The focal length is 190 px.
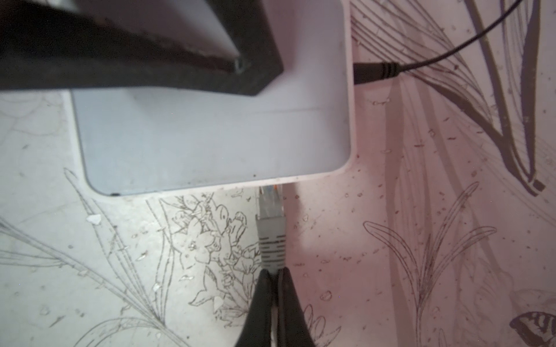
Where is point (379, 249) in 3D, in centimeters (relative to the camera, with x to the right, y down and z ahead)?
(5.9, 4.2, 10.9)

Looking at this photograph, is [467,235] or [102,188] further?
[467,235]

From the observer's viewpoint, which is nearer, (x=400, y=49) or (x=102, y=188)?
(x=102, y=188)

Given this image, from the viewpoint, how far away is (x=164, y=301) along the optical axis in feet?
0.318

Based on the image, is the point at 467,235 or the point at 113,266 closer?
the point at 113,266

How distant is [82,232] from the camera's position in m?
0.090

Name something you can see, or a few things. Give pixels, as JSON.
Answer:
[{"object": "grey plug", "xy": [271, 228]}]

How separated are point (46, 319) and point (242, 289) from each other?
0.091m

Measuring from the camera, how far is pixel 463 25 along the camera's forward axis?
0.342 feet

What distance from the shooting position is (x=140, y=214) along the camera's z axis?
0.092 meters

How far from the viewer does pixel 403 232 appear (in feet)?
0.360

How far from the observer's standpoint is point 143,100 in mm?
68

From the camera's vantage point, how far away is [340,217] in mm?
105

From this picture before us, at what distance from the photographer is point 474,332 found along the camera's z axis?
12.1 centimetres

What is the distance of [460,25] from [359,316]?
158 mm

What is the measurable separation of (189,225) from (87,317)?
6.3 centimetres

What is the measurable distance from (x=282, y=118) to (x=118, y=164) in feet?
0.200

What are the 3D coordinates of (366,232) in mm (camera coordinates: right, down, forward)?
(51, 33, 107)
